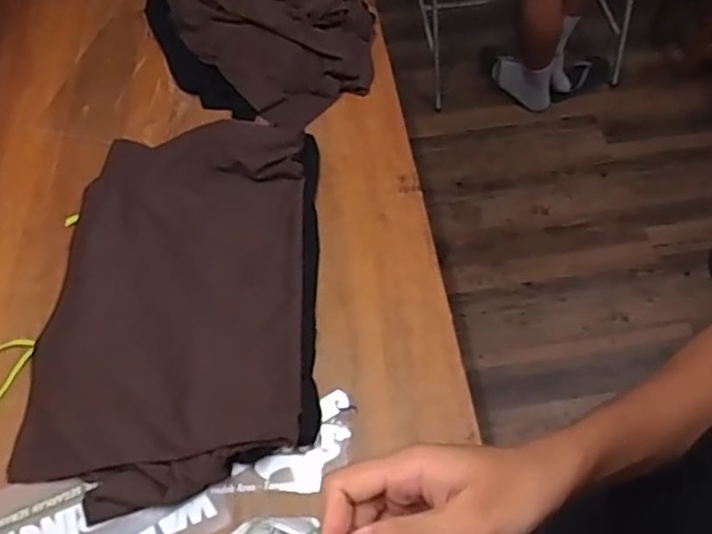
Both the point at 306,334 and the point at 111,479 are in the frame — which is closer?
the point at 111,479

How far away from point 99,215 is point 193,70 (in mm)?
305

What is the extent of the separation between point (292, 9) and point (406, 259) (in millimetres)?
472

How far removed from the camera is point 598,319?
1.732 m

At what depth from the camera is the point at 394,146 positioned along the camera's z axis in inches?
39.93

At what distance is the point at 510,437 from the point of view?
1571mm

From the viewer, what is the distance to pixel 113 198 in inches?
38.92

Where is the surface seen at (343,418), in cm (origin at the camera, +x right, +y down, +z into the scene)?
(-1.4, 19.0, 81.3)

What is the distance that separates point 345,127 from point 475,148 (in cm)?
107.3

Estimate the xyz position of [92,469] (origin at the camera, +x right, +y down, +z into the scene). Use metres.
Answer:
(-0.306, 0.236, 0.773)

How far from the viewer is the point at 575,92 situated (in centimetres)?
217.4

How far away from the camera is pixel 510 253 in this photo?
1840 millimetres

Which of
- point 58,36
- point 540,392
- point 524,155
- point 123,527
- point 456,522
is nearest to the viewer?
point 456,522

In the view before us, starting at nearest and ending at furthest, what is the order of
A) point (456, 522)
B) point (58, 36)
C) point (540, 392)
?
1. point (456, 522)
2. point (58, 36)
3. point (540, 392)

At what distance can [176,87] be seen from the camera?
1.111 m

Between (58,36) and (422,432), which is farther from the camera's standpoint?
(58,36)

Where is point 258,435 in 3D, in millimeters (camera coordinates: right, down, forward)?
(-113, 196, 759)

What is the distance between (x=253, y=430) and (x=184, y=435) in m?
0.083

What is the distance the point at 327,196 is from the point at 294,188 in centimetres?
5.4

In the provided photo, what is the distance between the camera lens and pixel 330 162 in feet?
3.326

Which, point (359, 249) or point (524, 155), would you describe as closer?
point (359, 249)

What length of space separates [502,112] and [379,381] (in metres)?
1.491

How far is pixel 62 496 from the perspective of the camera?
78.9 cm
